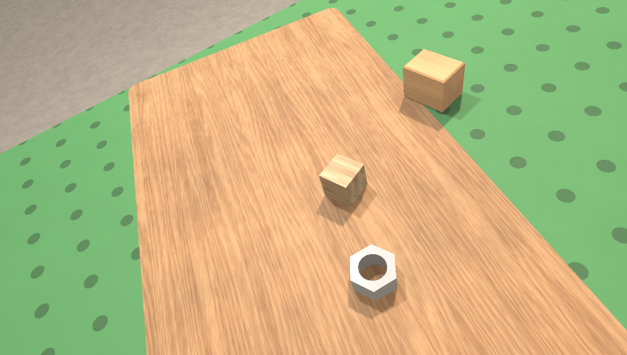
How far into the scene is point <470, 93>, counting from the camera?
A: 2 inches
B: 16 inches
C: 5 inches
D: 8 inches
B: 16 inches

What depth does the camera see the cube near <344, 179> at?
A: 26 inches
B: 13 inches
B: 13 inches

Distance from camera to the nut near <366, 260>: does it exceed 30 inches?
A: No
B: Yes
A: No

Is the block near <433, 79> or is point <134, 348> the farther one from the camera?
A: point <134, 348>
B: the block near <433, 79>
B: the block near <433, 79>

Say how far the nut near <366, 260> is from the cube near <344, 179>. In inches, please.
3 inches.

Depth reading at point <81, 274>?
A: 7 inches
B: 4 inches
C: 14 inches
C: 14 inches

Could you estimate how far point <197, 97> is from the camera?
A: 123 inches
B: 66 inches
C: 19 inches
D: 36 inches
C: 19 inches

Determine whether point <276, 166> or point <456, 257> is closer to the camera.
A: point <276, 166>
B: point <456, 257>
B: point <456, 257>

